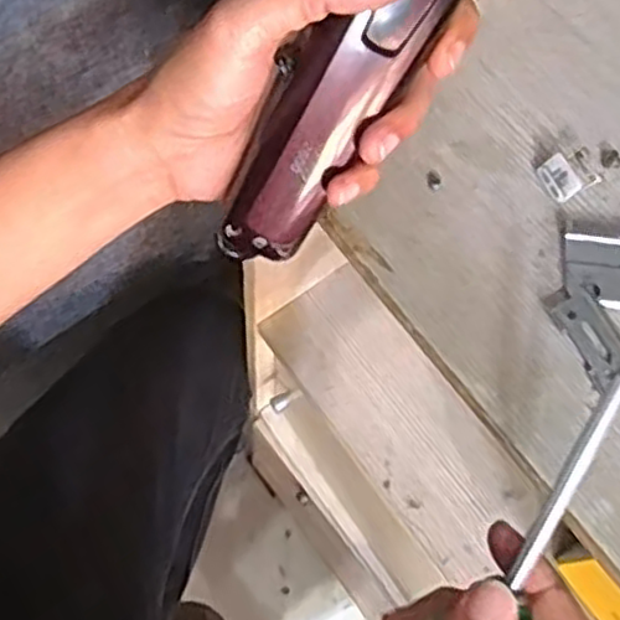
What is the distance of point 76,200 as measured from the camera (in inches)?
13.21

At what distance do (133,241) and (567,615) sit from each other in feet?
1.704

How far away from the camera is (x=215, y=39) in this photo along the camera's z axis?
275 mm

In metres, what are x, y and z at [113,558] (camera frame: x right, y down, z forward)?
(-0.145, 0.181, 0.626)

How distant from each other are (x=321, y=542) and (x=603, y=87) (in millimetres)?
885

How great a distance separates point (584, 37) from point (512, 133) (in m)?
0.072

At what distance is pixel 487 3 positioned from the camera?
410 mm

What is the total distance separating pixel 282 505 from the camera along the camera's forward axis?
120.1 centimetres

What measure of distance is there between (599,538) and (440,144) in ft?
0.581

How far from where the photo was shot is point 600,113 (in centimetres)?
39.4

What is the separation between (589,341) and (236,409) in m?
0.447

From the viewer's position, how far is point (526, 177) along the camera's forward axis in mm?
379

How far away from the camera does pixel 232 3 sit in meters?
0.273

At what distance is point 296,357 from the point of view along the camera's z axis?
63.3 cm

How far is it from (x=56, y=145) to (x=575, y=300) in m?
0.225

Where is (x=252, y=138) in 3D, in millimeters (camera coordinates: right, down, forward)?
(-23, -68, 321)

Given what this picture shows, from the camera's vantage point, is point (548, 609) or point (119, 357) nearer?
point (548, 609)

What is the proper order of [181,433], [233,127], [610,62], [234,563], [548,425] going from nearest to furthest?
1. [233,127]
2. [548,425]
3. [610,62]
4. [181,433]
5. [234,563]

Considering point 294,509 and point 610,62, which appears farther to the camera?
point 294,509

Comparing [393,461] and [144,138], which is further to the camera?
[393,461]

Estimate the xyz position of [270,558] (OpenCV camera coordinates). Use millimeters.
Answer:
(-55, 336, 1178)

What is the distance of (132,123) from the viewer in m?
0.313

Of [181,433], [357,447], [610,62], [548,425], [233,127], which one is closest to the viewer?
[233,127]
